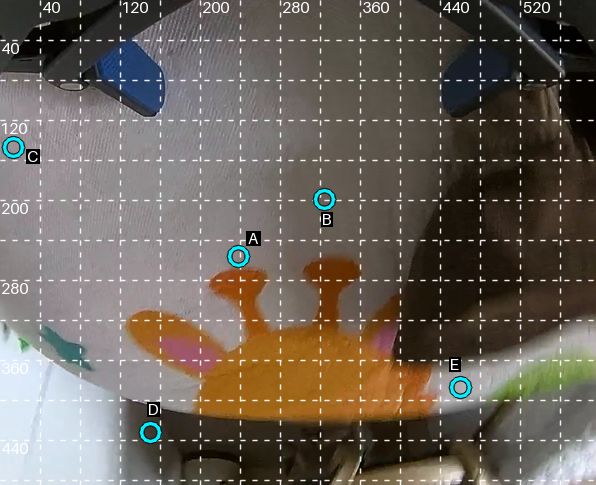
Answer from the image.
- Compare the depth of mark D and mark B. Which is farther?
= mark D
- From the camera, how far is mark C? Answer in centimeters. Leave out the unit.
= 15.2
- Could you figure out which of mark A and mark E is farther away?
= mark E
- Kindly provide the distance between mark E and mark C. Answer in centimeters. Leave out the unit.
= 34.2
